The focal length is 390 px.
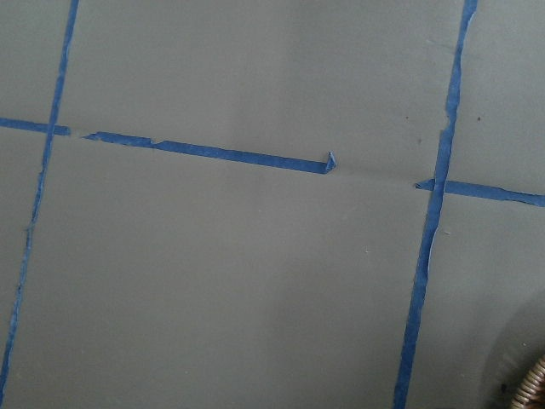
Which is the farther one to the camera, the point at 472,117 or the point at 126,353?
the point at 126,353

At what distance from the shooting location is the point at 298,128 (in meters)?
0.353

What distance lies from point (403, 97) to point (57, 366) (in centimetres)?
42.6

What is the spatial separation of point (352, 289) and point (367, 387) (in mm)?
80

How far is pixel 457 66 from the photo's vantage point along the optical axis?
0.321 m

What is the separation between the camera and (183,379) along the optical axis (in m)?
0.367

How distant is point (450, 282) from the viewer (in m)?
0.312

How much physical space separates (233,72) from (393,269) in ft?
0.756

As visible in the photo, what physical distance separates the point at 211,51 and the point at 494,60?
248 millimetres

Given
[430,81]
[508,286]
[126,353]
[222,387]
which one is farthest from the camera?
[126,353]

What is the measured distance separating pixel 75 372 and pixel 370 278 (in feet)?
1.015

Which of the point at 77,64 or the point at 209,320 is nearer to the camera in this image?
the point at 209,320

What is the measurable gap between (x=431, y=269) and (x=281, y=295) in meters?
0.127

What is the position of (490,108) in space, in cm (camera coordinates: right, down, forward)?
(17.2, -7.5, 31.3)

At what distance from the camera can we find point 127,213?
39.4 cm

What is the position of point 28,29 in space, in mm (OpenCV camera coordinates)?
(-277, -196, 443)

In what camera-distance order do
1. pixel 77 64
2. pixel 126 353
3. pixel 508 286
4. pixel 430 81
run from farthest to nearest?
pixel 77 64 > pixel 126 353 > pixel 430 81 > pixel 508 286

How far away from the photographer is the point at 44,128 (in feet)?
1.402

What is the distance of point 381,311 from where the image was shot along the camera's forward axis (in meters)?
0.325

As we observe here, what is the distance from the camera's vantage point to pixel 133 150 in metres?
0.397

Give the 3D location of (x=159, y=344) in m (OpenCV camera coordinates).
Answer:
(-0.109, 0.135, 0.376)

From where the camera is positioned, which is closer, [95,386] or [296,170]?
[296,170]

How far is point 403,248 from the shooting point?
32.3cm
